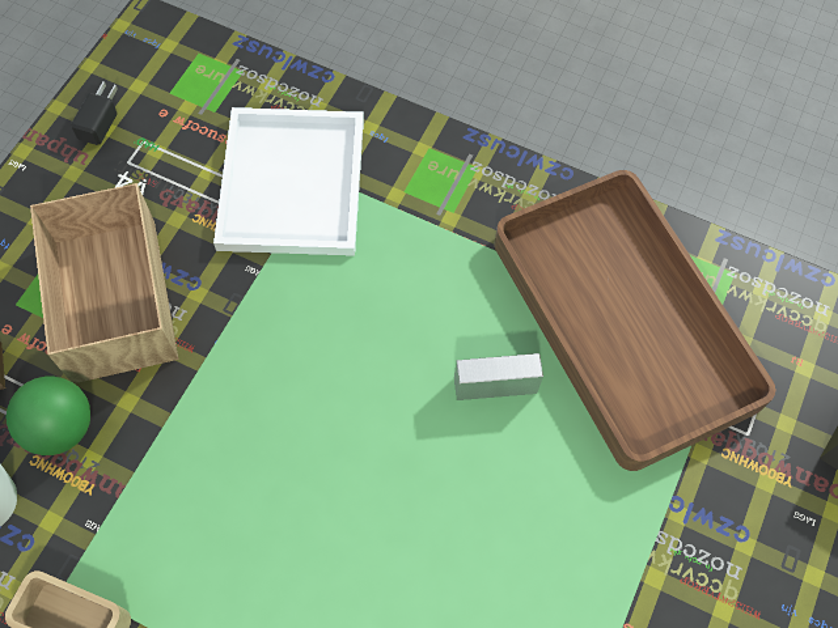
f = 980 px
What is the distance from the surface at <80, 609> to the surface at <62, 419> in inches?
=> 6.0
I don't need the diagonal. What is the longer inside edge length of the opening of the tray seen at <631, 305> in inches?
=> 9.8
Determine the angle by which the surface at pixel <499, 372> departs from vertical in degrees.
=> 89
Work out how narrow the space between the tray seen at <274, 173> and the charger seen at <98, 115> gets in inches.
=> 4.6
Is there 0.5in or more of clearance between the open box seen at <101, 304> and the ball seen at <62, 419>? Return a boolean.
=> false
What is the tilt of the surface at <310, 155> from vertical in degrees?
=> 90
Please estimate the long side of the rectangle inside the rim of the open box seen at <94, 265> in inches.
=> 5.7
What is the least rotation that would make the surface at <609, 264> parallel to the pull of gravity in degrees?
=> 90
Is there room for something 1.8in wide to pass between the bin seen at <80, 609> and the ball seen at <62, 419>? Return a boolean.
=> true
